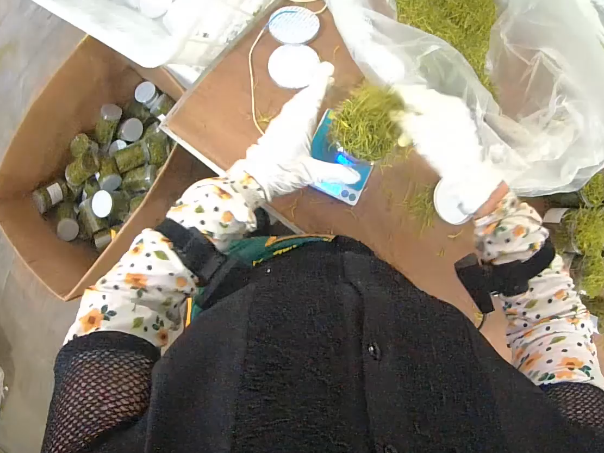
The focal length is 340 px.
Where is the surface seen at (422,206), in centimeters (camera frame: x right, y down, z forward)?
(20.0, -3.4, 53.4)

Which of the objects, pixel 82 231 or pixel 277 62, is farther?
pixel 82 231

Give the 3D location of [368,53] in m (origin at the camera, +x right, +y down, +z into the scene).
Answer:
(0.095, -0.262, 0.449)

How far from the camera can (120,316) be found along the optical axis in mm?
248

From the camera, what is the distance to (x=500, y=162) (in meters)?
0.412

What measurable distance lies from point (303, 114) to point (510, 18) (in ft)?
1.399

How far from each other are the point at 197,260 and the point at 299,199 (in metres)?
0.237

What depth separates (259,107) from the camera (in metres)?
0.506

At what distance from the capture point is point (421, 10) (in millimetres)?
508

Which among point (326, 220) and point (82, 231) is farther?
point (82, 231)

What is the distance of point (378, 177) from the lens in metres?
0.527

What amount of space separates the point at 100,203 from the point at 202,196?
79.1 centimetres

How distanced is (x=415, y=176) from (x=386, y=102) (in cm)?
22.7

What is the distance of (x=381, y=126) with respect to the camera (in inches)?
14.49

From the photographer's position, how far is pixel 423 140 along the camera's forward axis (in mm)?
315

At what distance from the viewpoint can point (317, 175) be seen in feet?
1.219

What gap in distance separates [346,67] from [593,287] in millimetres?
605

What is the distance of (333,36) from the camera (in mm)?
507

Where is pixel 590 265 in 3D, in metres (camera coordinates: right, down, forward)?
(0.516, 0.065, 0.432)

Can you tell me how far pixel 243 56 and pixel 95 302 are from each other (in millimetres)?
438
